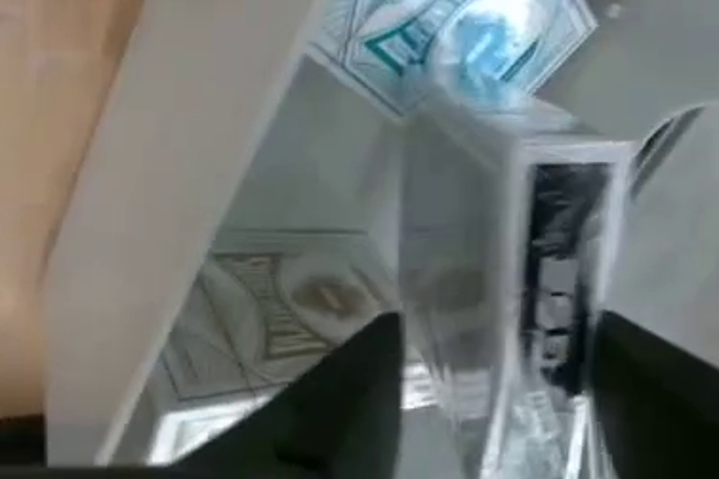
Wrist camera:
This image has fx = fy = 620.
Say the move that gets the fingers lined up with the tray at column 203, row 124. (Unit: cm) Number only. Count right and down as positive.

-4.8, -3.6

